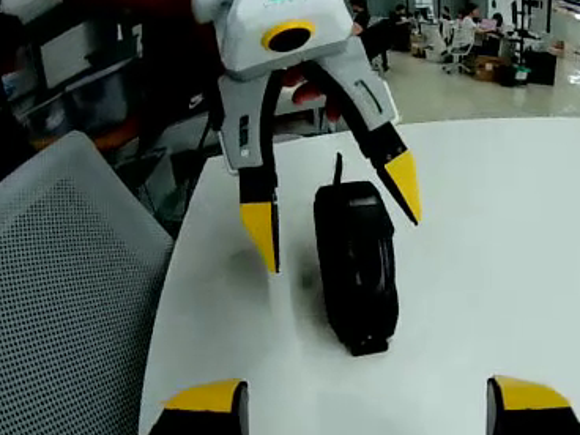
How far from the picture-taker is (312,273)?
0.890 feet

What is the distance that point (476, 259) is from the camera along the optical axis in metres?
0.24

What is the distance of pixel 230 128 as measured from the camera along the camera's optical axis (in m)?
0.21

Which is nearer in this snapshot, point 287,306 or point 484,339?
point 484,339

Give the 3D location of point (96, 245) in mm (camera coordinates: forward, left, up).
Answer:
(265, 177, -23)

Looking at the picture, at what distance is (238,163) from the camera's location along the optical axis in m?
0.21

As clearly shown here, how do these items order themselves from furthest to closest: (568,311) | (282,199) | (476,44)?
(476,44)
(282,199)
(568,311)

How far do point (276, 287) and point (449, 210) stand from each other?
18.9cm

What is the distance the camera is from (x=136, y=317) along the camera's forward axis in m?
0.27

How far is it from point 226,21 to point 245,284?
0.20 m

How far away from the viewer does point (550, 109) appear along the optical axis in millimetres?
2643

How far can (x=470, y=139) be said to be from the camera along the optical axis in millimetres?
446

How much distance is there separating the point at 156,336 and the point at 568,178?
1.625 ft

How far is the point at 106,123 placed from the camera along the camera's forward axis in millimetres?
1151

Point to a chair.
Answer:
(5,311)

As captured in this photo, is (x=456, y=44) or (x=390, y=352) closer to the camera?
(x=390, y=352)

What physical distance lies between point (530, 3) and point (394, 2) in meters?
2.39

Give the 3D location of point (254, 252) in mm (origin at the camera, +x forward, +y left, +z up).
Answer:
(309, 34, -32)
